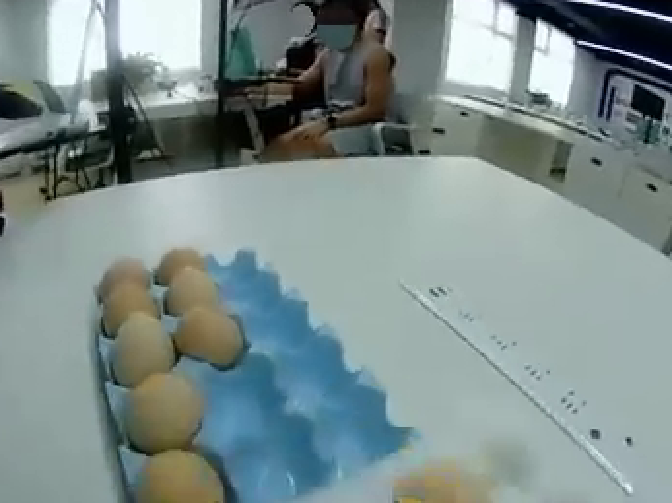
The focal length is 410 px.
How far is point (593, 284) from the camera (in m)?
0.429
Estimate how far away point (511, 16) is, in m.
4.380
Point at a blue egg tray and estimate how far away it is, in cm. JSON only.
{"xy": [294, 422], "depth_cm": 20.7}
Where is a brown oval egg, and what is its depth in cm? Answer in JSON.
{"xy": [208, 335], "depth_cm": 23.6}
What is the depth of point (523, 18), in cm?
444.3
